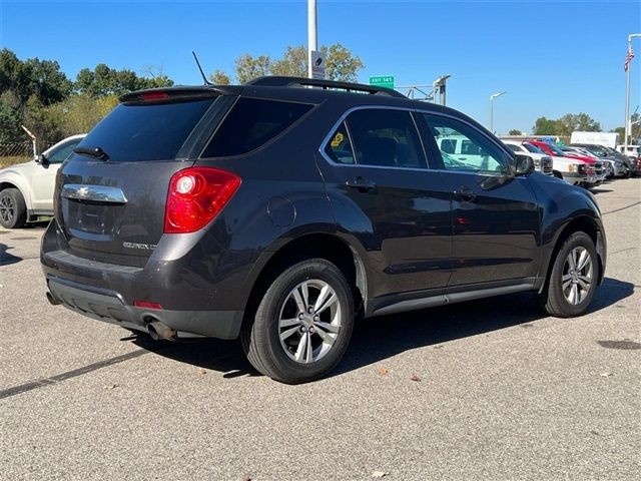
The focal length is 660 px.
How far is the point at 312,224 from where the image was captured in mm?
4121

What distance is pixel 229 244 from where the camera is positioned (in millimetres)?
3822

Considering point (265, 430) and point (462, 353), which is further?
point (462, 353)

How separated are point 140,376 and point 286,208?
5.03ft

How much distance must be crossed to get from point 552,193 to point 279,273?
2.97m

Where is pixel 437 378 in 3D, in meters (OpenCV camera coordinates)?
(0.79, 0.93, 4.46)

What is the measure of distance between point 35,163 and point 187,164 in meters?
9.28

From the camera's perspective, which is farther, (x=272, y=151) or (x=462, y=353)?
(x=462, y=353)

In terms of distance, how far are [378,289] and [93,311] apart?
1.88 metres

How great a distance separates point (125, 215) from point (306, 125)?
1306 millimetres

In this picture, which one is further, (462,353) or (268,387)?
(462,353)

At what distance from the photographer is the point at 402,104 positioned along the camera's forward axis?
5023 mm

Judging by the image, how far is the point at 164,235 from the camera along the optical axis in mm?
3803

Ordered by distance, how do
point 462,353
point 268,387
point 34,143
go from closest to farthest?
1. point 268,387
2. point 462,353
3. point 34,143

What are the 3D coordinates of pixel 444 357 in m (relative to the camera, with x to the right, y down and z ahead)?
(0.93, 0.87, 4.93)

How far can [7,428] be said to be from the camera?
3.57 meters

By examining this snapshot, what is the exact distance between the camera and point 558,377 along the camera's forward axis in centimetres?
452

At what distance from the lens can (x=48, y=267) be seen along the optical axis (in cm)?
451

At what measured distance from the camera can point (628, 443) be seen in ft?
11.5

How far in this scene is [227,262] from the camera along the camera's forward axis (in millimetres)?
3828

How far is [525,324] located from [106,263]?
3.75m

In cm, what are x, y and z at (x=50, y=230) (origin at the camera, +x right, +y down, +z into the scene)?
(-193, -7, 470)

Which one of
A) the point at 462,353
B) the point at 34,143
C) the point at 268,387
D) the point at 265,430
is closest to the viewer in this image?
the point at 265,430
